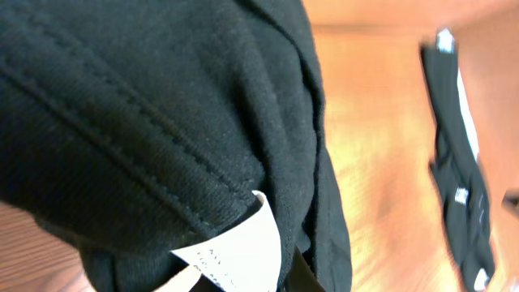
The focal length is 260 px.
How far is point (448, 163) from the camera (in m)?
0.681
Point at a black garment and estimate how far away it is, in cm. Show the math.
Position in the image: (455, 169)
Opposite edges: (430, 47), (478, 272)
Apparent size = sqrt((478 - 430)^2 + (272 - 47)^2) = 230 px
True size ≈ 62.0 cm
Depth = focal length * true size / apparent size = 260 * 62.0 / 230 = 70.1 cm
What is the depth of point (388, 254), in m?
0.515
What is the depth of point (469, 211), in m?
0.719
